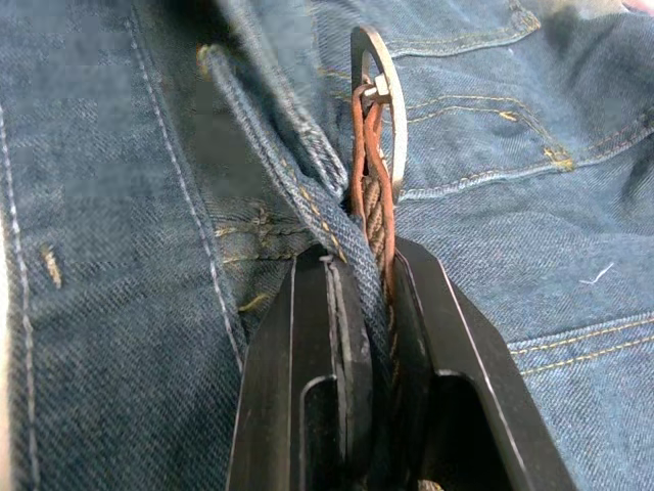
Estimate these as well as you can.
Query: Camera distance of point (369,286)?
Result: ~7.1 centimetres.
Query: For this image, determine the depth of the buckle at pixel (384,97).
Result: ~9.0 centimetres.
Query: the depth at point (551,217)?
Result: ~13.4 centimetres.
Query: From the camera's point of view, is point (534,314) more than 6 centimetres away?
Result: Yes.
